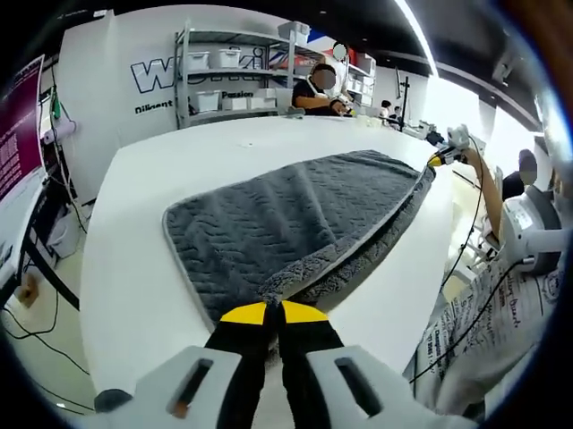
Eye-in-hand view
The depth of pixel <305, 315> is 8.8 cm.
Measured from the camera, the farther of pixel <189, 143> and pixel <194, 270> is pixel <189, 143>.
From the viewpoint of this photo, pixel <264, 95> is 220.1 cm away.
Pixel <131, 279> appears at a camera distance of 16.3 cm.
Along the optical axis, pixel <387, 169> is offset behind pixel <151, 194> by 15.8 cm.
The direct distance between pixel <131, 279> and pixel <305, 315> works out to 20.8 cm.
